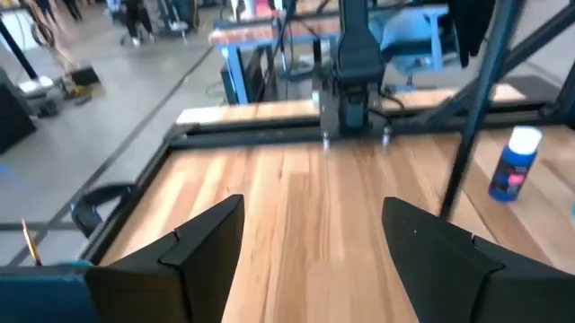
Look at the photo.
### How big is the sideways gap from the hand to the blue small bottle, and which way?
Right 26.4 cm

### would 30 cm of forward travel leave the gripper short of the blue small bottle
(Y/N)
N

